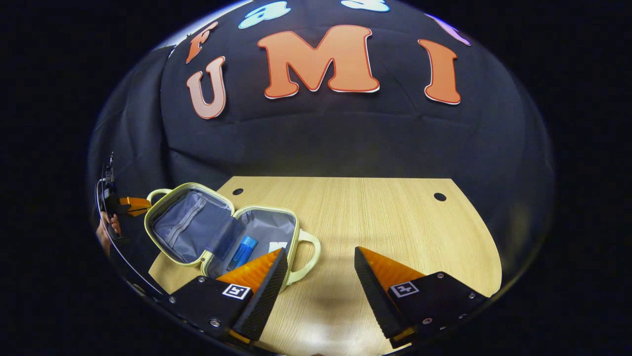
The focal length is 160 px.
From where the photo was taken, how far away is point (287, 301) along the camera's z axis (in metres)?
0.249

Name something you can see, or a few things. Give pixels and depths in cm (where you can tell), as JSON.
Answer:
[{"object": "zipped inner pocket", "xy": [189, 222], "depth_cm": 41.3}, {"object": "blue skin care tube", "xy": [243, 250], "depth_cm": 34.0}, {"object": "wooden table", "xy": [395, 218], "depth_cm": 43.5}, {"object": "suitcase", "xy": [173, 237]}, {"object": "looped handle", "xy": [308, 257]}]

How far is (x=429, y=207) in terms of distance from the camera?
0.442 metres

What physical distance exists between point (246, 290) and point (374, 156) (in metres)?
0.565

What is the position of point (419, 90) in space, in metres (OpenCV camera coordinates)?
(0.312, -0.320, 0.333)

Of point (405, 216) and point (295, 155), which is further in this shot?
point (295, 155)

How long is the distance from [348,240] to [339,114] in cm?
41.9

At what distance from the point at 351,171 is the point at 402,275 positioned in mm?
549

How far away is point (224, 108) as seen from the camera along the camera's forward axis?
480mm

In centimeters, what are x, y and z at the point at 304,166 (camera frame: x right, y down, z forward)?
(-5.6, -7.2, 63.1)

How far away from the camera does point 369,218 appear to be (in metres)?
0.452

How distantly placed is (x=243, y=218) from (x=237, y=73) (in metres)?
0.569

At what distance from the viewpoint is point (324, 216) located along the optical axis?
48.2cm

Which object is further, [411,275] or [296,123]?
[296,123]

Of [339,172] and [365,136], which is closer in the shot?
[365,136]

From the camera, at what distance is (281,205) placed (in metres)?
0.545

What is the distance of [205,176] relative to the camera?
747mm

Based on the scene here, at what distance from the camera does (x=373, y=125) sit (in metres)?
0.456
